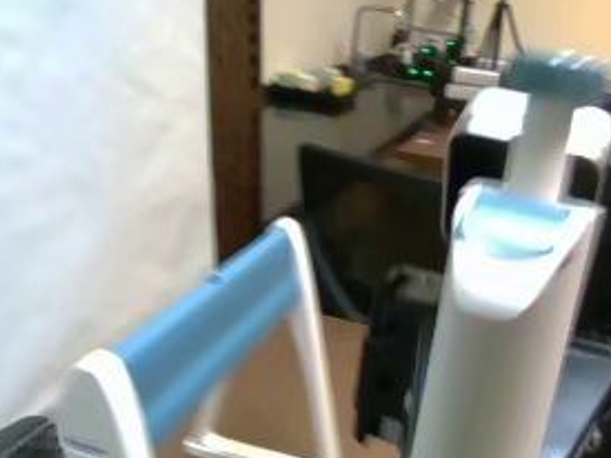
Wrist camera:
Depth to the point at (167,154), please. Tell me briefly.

Estimated at 101.4 cm.

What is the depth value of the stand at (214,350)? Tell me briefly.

Around 54.5 cm.

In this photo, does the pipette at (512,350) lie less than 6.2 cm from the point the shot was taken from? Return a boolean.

false

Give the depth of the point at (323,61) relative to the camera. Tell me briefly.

Looks like 276.2 cm.

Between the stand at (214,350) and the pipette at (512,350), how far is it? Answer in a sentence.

That's roughly 44.7 cm.

